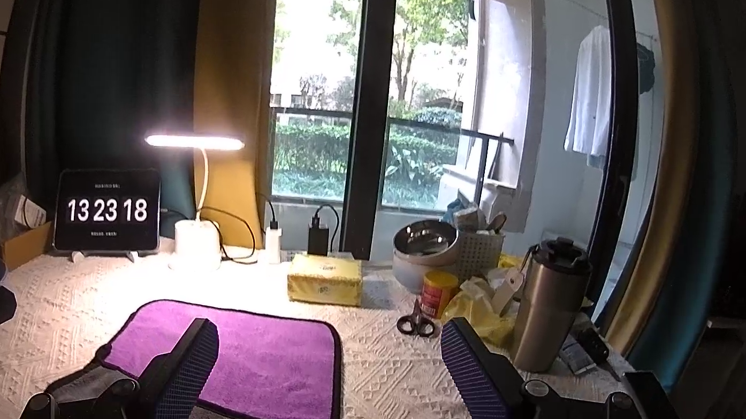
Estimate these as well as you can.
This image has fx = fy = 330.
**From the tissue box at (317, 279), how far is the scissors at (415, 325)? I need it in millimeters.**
169 millimeters

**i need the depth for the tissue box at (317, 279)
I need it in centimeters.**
51.7 centimeters

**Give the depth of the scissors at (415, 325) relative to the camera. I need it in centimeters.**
47.3 centimeters

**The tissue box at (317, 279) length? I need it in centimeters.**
11.8 centimeters

